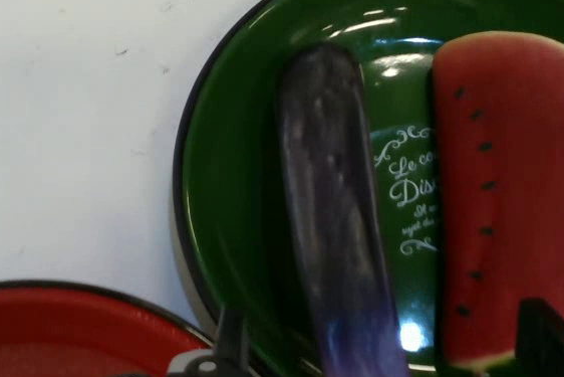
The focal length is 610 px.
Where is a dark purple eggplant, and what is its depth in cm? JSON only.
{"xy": [333, 222], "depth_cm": 22.3}
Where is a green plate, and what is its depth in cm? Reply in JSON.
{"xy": [237, 222], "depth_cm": 26.9}
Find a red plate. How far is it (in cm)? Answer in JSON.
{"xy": [36, 365], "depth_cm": 24.8}
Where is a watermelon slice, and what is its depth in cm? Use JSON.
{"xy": [514, 192], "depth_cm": 24.7}
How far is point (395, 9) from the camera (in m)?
0.303
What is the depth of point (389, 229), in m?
0.275
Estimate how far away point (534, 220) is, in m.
0.239
